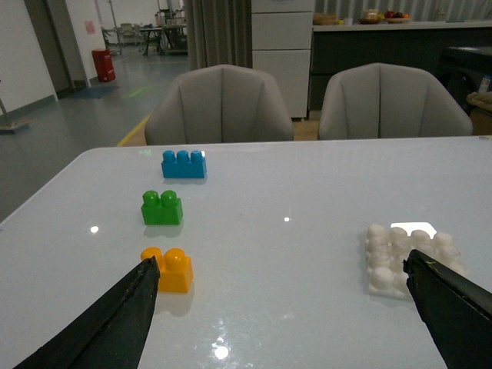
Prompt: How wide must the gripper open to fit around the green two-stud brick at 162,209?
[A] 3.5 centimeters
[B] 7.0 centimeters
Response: [B] 7.0 centimeters

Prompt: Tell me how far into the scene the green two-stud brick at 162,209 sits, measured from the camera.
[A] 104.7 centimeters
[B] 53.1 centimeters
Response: [B] 53.1 centimeters

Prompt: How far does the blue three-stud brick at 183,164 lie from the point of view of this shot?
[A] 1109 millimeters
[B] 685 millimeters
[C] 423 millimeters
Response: [B] 685 millimeters

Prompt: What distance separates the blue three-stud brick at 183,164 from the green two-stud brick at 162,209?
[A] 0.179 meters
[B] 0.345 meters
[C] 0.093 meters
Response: [A] 0.179 meters

